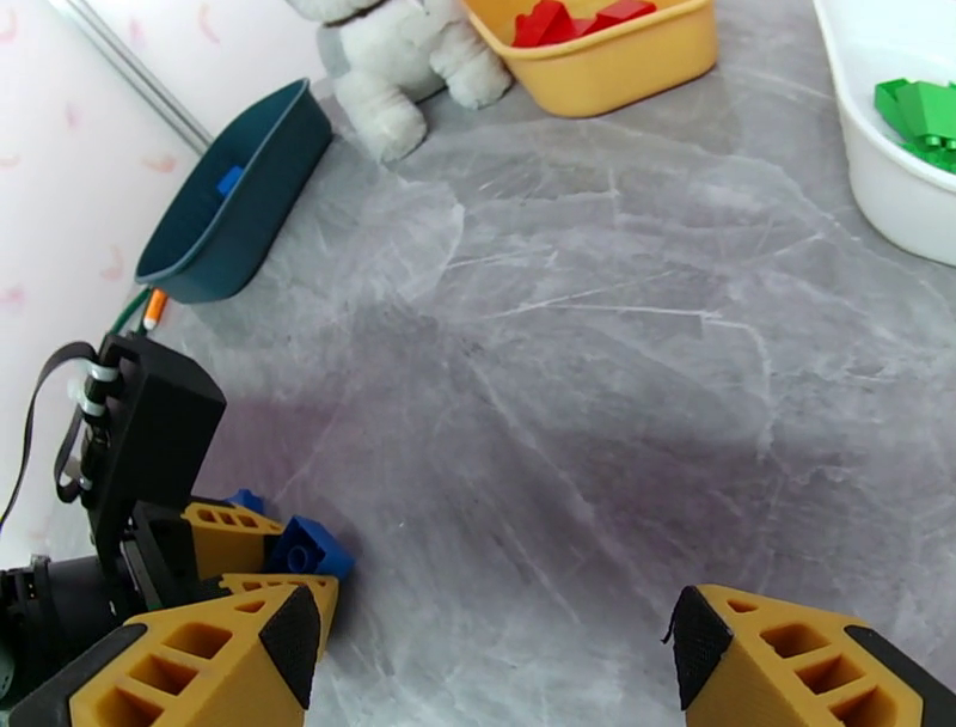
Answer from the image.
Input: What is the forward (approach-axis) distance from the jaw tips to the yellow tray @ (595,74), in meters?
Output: Roughly 0.252 m.
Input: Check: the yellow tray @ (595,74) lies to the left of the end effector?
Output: No.
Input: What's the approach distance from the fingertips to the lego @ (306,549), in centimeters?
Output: I'd say 9.0 cm.
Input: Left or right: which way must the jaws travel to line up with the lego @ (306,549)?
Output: left
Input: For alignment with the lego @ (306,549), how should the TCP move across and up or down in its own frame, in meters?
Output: You'd move 0.086 m left and 0.085 m down.
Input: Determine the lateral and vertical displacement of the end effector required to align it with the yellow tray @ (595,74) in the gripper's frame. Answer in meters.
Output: It's 0.061 m right and 0.121 m up.
